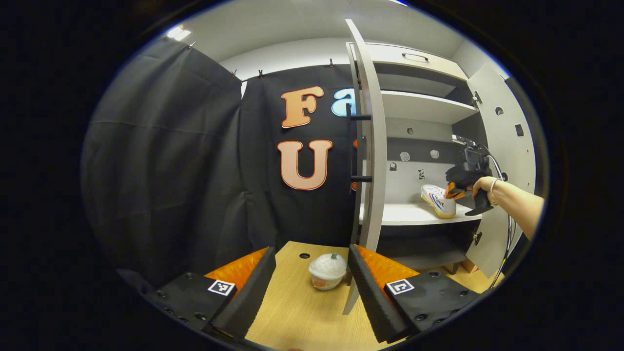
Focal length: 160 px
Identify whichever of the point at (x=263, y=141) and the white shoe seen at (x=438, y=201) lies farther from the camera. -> the point at (x=263, y=141)
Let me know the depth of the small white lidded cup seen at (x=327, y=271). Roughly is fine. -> roughly 457 mm
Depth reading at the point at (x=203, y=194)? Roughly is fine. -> roughly 725 mm
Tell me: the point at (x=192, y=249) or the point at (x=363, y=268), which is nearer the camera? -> the point at (x=363, y=268)
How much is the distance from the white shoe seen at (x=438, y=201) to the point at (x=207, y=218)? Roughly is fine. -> roughly 1115 mm
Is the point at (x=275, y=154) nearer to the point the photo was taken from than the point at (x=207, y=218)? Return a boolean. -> false
